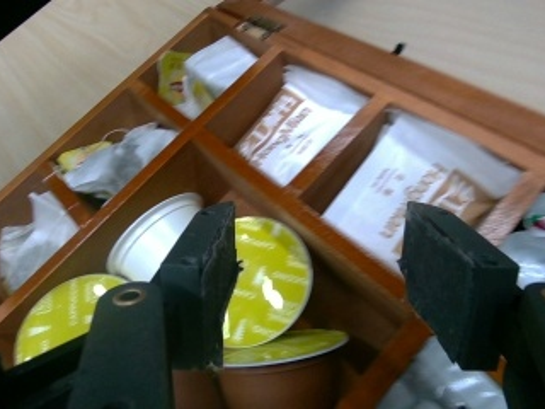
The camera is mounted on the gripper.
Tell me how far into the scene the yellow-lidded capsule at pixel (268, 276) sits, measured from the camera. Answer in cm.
Depth: 14.3 cm.

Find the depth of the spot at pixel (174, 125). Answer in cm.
Roughly 18.1 cm from the viewpoint.

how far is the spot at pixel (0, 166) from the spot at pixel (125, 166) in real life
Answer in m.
Best guess: 0.177 m.

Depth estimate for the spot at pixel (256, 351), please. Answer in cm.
12.5 cm from the camera.

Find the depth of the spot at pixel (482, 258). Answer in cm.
I'd estimate 6.6 cm.

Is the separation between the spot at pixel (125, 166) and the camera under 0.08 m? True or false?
False

